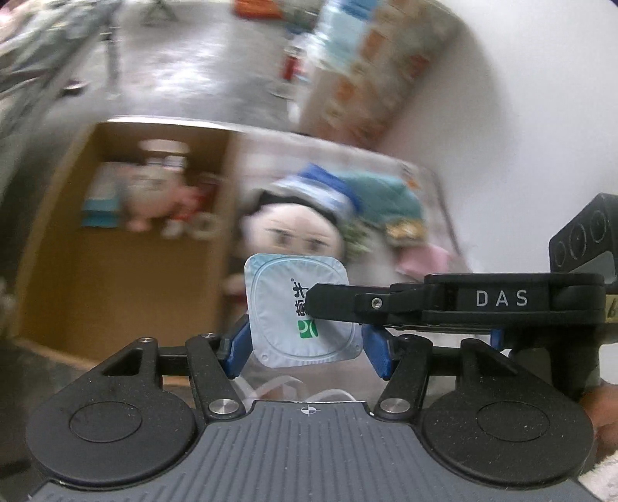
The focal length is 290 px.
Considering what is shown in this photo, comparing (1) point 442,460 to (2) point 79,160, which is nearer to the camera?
(1) point 442,460

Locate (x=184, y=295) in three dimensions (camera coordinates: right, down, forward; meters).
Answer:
(-0.184, 0.061, 0.396)

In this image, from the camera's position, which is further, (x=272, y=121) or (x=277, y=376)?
(x=272, y=121)

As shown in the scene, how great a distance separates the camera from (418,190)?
2.048 feet

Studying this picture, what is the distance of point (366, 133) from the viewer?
2.759 feet

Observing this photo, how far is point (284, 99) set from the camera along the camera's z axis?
1.236 metres

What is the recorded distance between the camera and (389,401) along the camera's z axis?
6.2 centimetres

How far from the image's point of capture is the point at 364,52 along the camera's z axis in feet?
2.101

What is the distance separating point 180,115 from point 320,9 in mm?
1417

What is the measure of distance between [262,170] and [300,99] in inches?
28.89

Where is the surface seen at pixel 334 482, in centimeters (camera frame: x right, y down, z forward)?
(0.4, 4.0, 4.0)

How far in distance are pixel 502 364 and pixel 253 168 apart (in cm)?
51.2

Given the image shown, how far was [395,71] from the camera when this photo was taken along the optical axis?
616 millimetres

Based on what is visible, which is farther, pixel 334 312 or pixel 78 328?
pixel 78 328

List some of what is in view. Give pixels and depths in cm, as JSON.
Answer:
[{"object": "plush doll", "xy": [294, 232], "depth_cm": 36.5}, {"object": "open cardboard box", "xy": [128, 216], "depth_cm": 41.0}, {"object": "pale blue sealed cup", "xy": [301, 309], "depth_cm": 12.7}]

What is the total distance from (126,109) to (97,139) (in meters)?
0.839

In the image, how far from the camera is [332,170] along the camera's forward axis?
0.563m

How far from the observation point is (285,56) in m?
1.404
